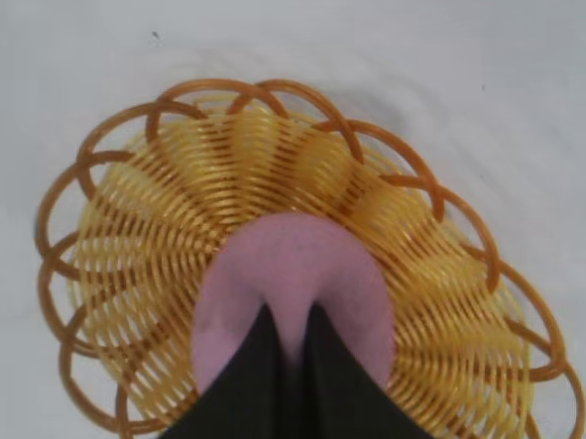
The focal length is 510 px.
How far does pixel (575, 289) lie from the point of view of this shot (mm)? 183 millimeters
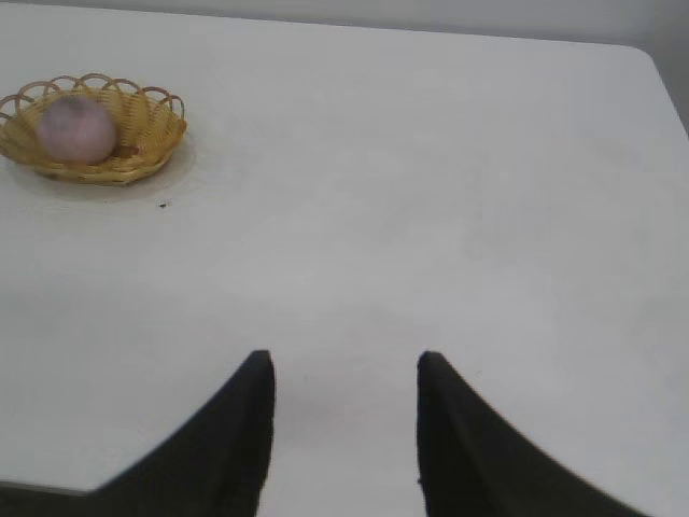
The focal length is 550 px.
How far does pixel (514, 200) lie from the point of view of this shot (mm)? 477 millimeters
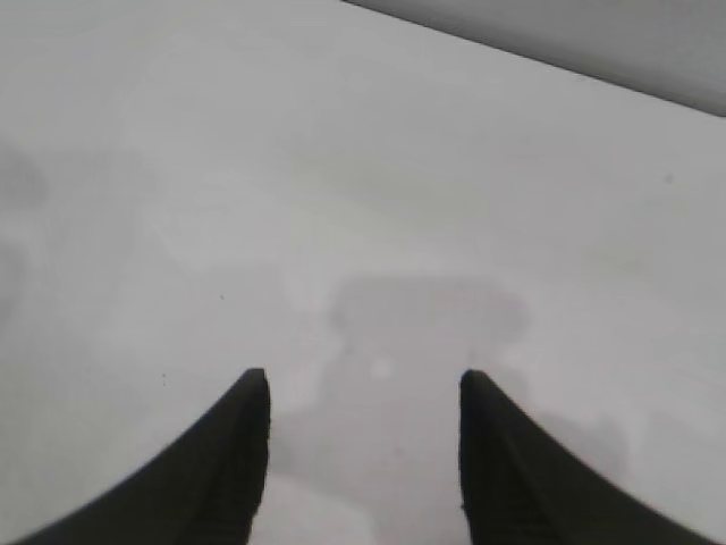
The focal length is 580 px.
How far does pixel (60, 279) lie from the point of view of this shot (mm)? 275 millimeters
